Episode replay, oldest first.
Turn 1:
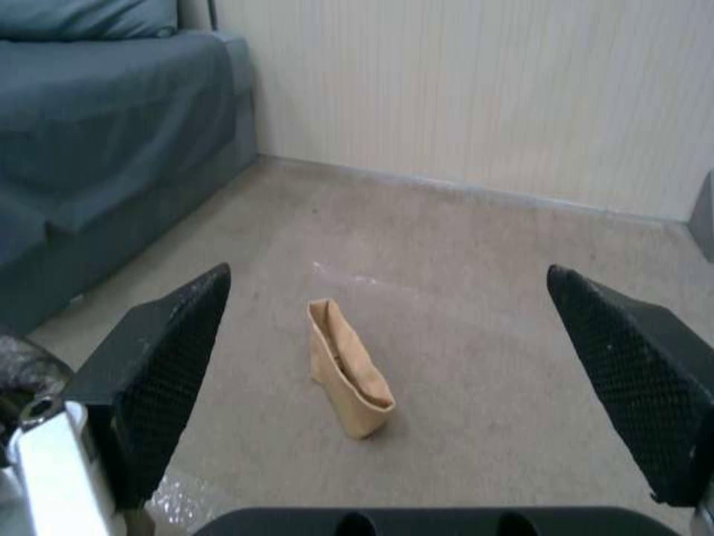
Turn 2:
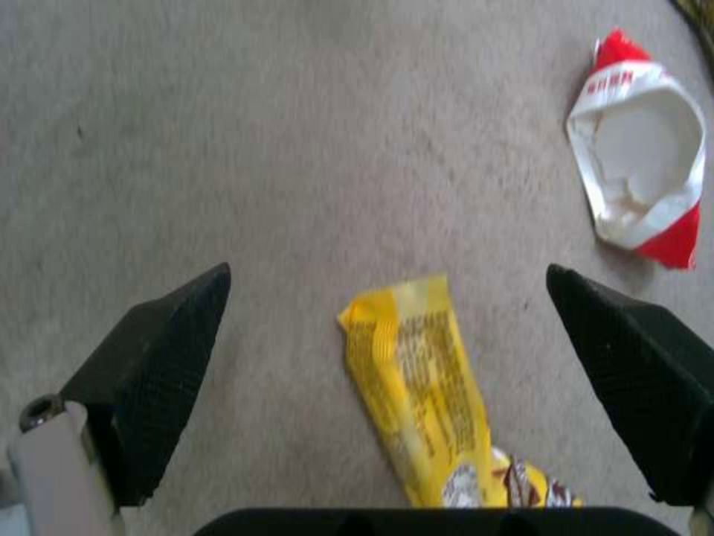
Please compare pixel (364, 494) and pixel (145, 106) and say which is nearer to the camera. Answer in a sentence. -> Pretty sure it's pixel (145, 106).
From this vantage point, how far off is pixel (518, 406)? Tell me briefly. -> Roughly 0.231 m.
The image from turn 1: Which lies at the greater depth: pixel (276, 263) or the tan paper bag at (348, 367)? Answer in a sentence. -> My answer is pixel (276, 263).
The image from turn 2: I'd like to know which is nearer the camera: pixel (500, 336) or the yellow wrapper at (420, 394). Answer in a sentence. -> The yellow wrapper at (420, 394) is nearer the lens.
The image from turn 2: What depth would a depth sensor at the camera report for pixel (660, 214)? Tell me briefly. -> Around 0.251 m.
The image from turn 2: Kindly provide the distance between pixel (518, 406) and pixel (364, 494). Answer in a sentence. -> The distance is about 0.113 m.
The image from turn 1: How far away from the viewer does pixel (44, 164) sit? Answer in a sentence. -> It's roughly 0.601 m from the lens.
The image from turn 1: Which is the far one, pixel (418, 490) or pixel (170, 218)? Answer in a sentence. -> That would be pixel (170, 218).
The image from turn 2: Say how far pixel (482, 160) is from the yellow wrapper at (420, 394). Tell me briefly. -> About 0.130 m.
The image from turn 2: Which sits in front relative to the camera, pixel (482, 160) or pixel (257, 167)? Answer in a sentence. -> It looks like pixel (257, 167) is nearer.
